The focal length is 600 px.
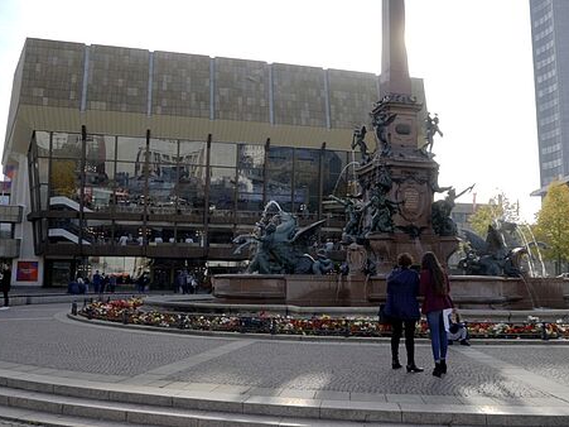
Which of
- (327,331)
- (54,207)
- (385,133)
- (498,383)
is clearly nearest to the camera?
(498,383)

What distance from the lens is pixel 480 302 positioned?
18.0 metres

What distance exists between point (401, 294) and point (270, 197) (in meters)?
51.8

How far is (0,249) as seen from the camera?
186 feet

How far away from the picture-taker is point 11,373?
8538 mm

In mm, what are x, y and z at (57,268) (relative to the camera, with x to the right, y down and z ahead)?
(-21895, 5291, 56778)

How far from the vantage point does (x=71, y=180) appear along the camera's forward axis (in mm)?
55679

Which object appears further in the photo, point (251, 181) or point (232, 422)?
point (251, 181)

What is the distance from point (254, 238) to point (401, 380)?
45.0 feet

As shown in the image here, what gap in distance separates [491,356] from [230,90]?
4954 cm

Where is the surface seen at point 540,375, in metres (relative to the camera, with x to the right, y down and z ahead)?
(3.78, 2.40, 8.94)

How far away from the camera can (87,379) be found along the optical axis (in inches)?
321

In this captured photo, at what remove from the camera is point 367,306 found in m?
17.4

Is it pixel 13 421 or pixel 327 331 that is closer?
pixel 13 421

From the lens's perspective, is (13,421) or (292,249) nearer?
(13,421)

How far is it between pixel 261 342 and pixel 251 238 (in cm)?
940

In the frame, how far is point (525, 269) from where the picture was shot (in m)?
21.3

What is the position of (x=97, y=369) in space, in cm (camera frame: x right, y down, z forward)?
(-284, 237, 898)

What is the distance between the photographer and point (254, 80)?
5828cm

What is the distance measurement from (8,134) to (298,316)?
57.9 meters

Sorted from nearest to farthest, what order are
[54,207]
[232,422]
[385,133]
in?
[232,422] < [385,133] < [54,207]

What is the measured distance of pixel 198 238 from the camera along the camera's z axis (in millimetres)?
57414

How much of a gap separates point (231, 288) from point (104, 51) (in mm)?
42181
